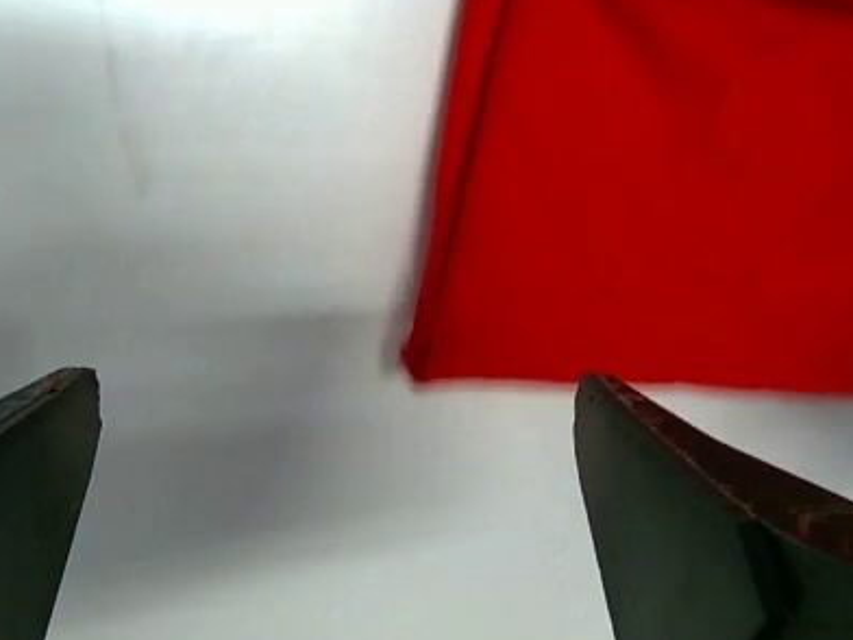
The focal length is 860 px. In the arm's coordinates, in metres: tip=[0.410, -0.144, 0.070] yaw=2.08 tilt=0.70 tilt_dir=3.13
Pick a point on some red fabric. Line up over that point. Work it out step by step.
Red fabric: at (758, 133)
Spot straight below the gripper: (246, 302)
Error right in the image ≈ 0.139 m
Error up in the image ≈ 0.035 m
Image right, in the arm's axes = (cos(yaw), sin(yaw)) = (cos(2.08), sin(2.08)) = (-0.487, 0.873)
Image up, in the arm's axes = (-sin(yaw), cos(yaw)) = (-0.873, -0.487)
Move = error right × image right + error up × image up = 0.139 × (-0.487, 0.873) + 0.035 × (-0.873, -0.487) = (-0.098, 0.104) m
New position = tip + move = (0.410, -0.144) + (-0.098, 0.104) = (0.312, -0.040) m
Distance to move = √((-0.098)² + 0.104²) = 0.143 m
Lined up before moving (within 0.02 m)? 0.143 ≥ 0.02, so no
